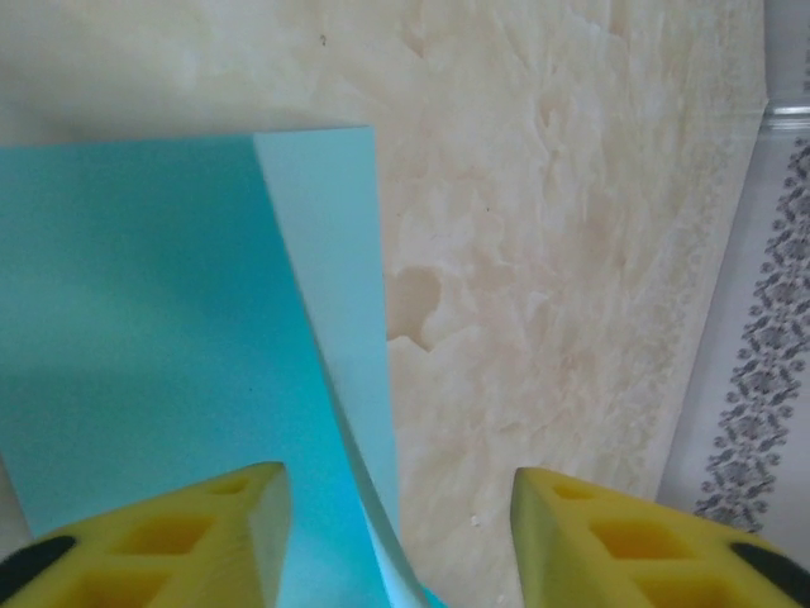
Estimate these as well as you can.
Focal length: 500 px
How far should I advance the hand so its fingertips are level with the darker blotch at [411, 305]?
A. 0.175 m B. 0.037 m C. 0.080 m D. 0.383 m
C
